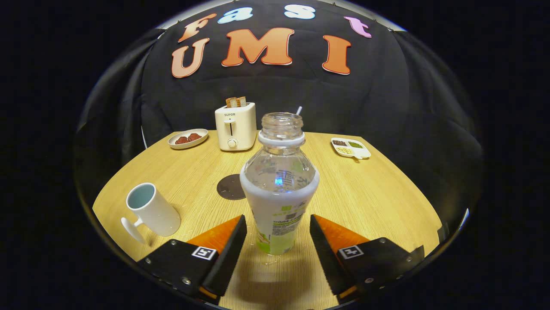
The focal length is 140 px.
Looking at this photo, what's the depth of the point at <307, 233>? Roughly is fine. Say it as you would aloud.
twenty-one centimetres
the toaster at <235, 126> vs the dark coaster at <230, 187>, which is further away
the toaster
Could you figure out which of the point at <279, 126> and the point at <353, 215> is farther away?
the point at <353, 215>
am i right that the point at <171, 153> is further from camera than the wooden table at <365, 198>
yes
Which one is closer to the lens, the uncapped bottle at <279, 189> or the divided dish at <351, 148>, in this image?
the uncapped bottle
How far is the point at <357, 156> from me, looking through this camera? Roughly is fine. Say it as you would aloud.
forty-six centimetres
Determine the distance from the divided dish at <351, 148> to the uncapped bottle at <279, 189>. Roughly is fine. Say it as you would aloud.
fifty centimetres
